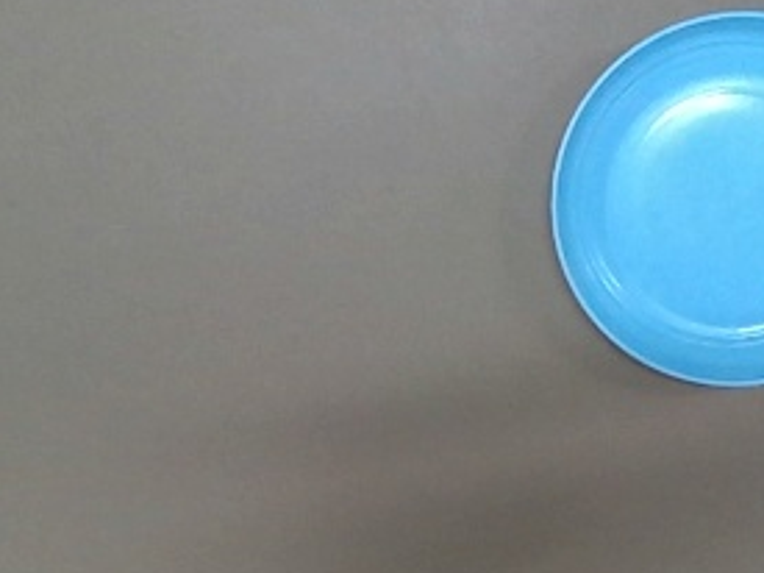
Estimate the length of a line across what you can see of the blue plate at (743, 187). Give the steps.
Real size ~ 19.8 cm
Edges: (740, 12), (740, 385)
Apparent size = 385 - 12 = 373 px
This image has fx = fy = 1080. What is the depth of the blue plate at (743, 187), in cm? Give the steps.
Depth = focal length * real size / apparent size = 1080 * 19.8 / 373 = 57.3 cm
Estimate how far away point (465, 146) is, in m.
0.590
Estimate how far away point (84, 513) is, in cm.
62.9
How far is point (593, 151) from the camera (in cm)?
57.6
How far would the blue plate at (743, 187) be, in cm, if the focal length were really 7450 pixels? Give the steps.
Depth = focal length * real size / apparent size = 7450 * 19.8 / 373 = 395.5 cm
